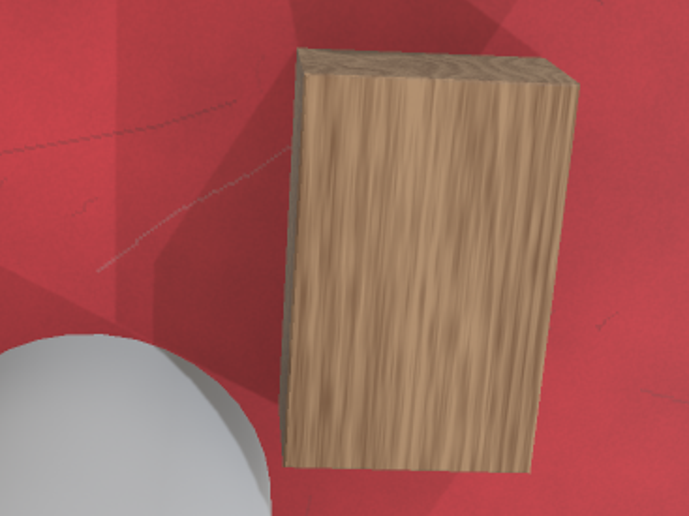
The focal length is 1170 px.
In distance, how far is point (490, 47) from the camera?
0.711 ft

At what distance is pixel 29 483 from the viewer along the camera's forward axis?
177 mm

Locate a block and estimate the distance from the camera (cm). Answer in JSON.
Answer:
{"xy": [421, 258], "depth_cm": 20.3}

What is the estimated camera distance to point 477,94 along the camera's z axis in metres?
0.19

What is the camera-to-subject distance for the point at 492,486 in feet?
0.82

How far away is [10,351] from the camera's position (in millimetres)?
228
